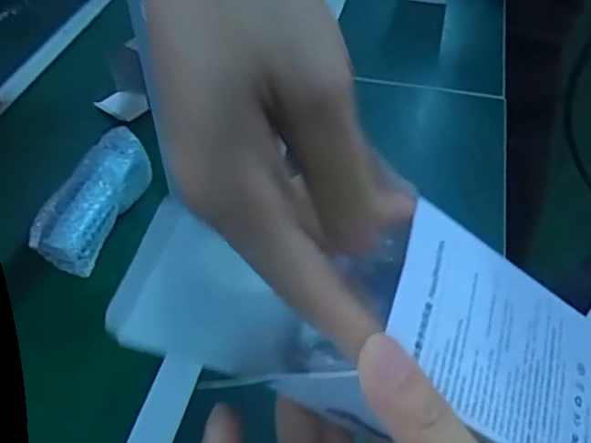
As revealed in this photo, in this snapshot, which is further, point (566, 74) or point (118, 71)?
point (566, 74)

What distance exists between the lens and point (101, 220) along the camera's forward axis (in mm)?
656

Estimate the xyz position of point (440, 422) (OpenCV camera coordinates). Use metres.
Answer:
(0.043, 0.060, 0.173)

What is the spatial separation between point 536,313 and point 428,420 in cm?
8.5

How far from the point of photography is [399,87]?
95.6cm

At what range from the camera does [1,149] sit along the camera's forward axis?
826mm

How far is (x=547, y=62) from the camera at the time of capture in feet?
4.112

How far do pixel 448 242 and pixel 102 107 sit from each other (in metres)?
0.727

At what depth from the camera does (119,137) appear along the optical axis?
0.705 metres

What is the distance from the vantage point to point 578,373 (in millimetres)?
234

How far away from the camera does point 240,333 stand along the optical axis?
0.242 metres

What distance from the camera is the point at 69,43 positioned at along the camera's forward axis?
72.8cm

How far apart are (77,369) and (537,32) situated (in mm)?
1127

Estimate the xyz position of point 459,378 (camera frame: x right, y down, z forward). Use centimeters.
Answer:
(5.6, 5.4, 19.9)

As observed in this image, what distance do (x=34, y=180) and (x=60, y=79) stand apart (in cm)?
17.8

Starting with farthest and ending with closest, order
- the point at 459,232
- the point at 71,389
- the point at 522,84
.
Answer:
the point at 522,84 → the point at 71,389 → the point at 459,232

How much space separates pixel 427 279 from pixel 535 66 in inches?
46.50

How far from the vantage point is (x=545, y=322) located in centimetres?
23.3

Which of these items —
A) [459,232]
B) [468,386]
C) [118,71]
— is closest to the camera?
[468,386]

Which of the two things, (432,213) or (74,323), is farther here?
(74,323)

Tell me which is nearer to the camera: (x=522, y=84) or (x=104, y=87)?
(x=104, y=87)

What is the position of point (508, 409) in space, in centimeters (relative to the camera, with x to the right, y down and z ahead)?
(7.6, 6.7, 20.7)

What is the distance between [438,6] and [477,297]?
1.050m
